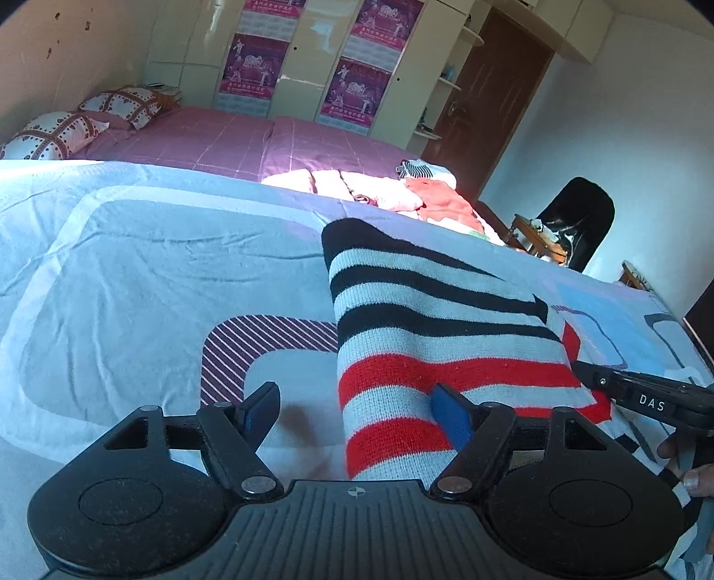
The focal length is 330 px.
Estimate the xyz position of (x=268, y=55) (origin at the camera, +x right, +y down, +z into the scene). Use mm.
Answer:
(-586, -1702, 1675)

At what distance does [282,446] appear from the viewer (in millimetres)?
145

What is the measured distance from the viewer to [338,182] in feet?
3.326

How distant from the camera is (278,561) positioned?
0.043m

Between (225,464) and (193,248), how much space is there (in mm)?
188

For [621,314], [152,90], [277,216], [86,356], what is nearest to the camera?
[86,356]

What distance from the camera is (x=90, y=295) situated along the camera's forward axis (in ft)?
0.499

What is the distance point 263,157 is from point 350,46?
1.423 meters

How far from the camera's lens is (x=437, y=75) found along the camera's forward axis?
195.9cm

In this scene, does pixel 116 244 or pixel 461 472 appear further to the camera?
pixel 116 244

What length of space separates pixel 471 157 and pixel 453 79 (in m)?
0.899

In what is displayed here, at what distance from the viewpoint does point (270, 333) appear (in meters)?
0.192

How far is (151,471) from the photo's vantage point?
0.057 meters

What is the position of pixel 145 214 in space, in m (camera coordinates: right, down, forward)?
(-0.169, -0.079, 0.220)

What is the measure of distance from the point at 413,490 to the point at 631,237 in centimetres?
270.5

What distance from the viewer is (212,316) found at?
18.3 centimetres

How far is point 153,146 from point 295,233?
1.120 meters

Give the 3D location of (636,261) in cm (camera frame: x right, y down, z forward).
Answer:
(199.7, -37.1, 175.6)

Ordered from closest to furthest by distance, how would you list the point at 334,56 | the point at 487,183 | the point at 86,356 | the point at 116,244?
1. the point at 86,356
2. the point at 116,244
3. the point at 334,56
4. the point at 487,183

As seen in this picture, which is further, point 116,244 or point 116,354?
point 116,244

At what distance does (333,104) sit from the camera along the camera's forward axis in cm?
203.6

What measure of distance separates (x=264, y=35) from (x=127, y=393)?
93.83 inches

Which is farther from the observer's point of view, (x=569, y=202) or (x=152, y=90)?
(x=569, y=202)
